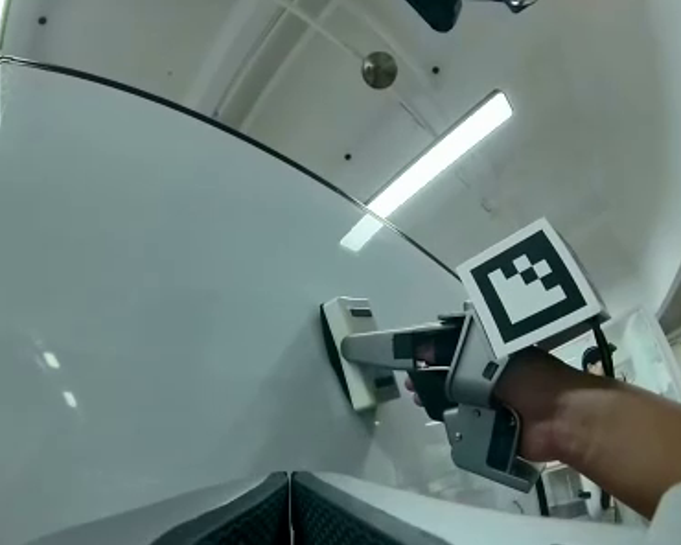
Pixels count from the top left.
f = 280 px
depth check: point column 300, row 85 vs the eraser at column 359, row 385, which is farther point column 300, row 85
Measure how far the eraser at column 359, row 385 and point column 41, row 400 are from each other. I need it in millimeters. 249 millimeters
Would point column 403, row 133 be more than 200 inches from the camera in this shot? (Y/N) N
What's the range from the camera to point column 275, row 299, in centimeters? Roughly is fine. 29 centimeters
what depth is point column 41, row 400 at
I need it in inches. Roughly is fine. 4 inches
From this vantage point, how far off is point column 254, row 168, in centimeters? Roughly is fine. 43 centimeters
